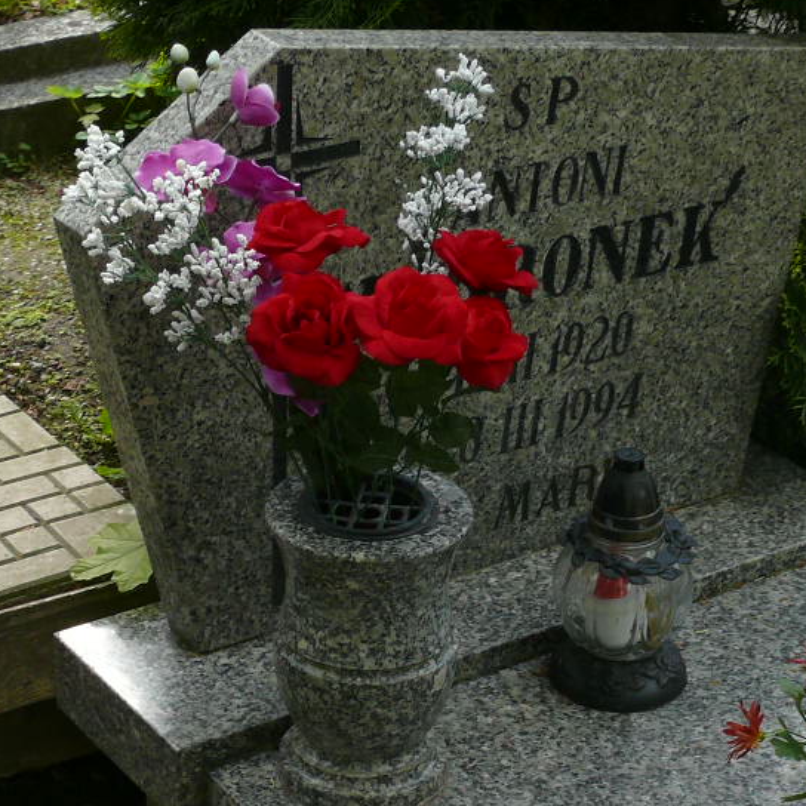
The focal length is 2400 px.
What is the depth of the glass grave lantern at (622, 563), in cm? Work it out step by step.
Edge pixels: (636, 449), (610, 712)
Physical size ≈ 23.1 cm
Apparent size = √((636 − 610)² + (712 − 449)²) = 264 px
Distance from the camera = focal length × physical size ÷ apparent size = 2400 × 23.1 ÷ 264 = 210.0 cm
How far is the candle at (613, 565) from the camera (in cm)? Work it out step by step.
Edge pixels: (633, 447), (612, 711)
Physical size ≈ 23.2 cm
Apparent size = √((633 − 612)² + (711 − 447)²) = 265 px
Distance from the camera = focal length × physical size ÷ apparent size = 2400 × 23.2 ÷ 265 = 210.1 cm
